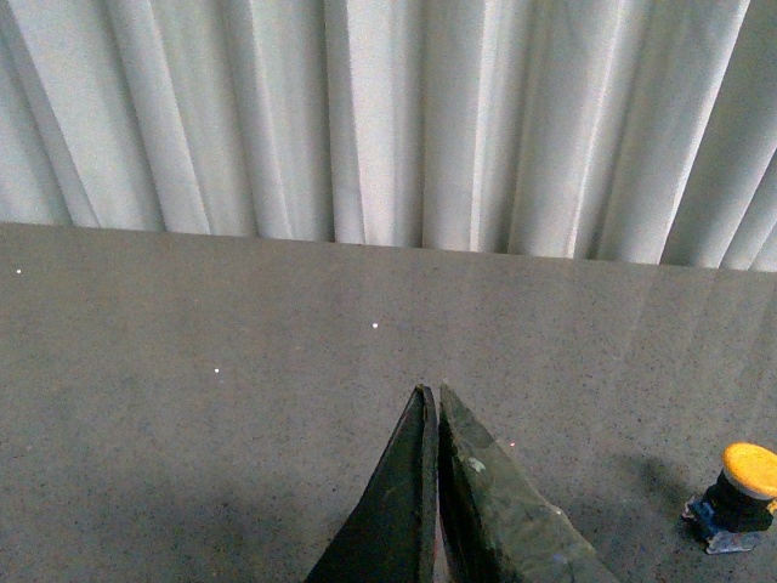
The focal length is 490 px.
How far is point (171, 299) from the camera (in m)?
0.60
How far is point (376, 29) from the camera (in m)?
0.56
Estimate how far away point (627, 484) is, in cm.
36.1
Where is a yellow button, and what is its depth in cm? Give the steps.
Position in the image: (750, 464)
Endpoints: (749, 443), (749, 490)
Size in pixels = 490 - 443 = 47 px
Physical size ~ 3.0 cm
Depth = focal length * physical size / size in pixels = 490 * 3.0 / 47 = 31.3 cm
